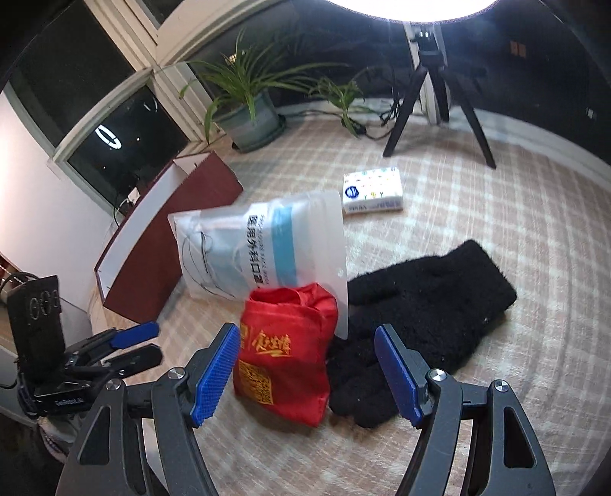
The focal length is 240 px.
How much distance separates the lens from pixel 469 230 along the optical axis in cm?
21.8

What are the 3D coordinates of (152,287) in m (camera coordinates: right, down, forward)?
(-0.246, 0.037, 0.317)

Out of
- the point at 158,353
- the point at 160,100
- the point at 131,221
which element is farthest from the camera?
the point at 160,100

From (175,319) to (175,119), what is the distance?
0.697 m

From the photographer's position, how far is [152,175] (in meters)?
0.633

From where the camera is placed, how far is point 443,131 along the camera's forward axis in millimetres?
311

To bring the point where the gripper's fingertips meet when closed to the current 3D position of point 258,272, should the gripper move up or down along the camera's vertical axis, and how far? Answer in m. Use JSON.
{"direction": "up", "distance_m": 0.029}

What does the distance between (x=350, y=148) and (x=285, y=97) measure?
0.990ft

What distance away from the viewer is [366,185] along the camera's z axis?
26.7 cm

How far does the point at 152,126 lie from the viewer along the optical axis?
559mm

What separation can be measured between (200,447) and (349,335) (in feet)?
0.755

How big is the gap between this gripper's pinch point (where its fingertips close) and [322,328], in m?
0.045

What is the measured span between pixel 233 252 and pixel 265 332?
89mm

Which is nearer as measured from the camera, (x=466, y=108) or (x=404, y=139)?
(x=466, y=108)

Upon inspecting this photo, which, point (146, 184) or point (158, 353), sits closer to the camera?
point (158, 353)

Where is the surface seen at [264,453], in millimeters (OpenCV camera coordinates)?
(-43, 192, 179)

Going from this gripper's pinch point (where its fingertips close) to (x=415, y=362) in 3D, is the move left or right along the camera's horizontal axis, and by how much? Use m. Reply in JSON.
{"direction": "right", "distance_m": 0.041}

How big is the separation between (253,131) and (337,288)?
1.405ft

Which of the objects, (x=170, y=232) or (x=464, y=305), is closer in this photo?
(x=464, y=305)

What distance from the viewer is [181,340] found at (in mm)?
292

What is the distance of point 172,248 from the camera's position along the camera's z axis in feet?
1.087

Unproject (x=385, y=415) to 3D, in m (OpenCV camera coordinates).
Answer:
(0.062, 0.119, 0.152)

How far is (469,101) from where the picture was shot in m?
0.192

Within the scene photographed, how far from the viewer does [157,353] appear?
0.148m

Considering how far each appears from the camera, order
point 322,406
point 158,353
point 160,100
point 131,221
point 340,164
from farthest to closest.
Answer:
point 160,100, point 131,221, point 340,164, point 322,406, point 158,353

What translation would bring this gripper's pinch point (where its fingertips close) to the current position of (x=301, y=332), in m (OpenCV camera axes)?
(-0.005, 0.014, 0.041)

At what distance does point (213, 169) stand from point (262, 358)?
313mm
